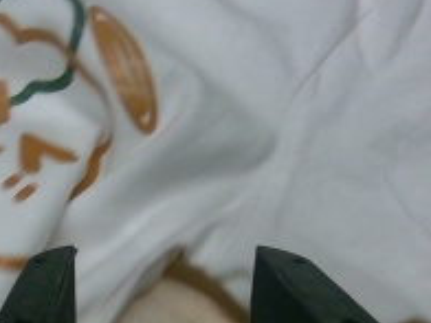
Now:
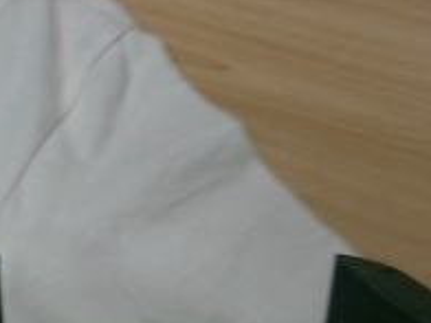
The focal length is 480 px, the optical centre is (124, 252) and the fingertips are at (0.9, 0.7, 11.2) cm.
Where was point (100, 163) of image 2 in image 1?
[386, 75]
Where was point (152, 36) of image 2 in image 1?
out of view
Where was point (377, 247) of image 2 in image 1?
out of view
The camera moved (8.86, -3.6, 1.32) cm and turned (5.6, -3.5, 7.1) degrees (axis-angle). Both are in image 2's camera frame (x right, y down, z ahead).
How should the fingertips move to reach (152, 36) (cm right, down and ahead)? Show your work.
Same point in image 1: out of view, so can't triangulate
Depth by eye ~ 19.3 cm
Right of the camera = (x - centre x) * depth / focal length = (152 - 124) * 19.3 / 480 = 1.1 cm
Down from the camera = (y - centre y) * depth / focal length = (36 - 252) * 19.3 / 480 = -8.7 cm
From the fingertips = (right, down, depth) - fingertips = (1.1, -8.7, 19.3) - (0.9, 0.7, 11.2) = (0.2, -9.4, 8.1) cm
Between the fingers? no
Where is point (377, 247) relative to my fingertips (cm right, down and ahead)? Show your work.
Same point in image 1: out of view, so can't triangulate
Depth by eye ~ 14.5 cm
Right of the camera = (x - centre x) * depth / focal length = (377 - 124) * 14.5 / 480 = 7.6 cm
Down from the camera = (y - centre y) * depth / focal length = (247 - 252) * 14.5 / 480 = -0.2 cm
From the fingertips = (right, down, depth) - fingertips = (7.6, -0.2, 14.5) - (0.9, 0.7, 11.2) = (6.7, -0.9, 3.3) cm
Between the fingers? no
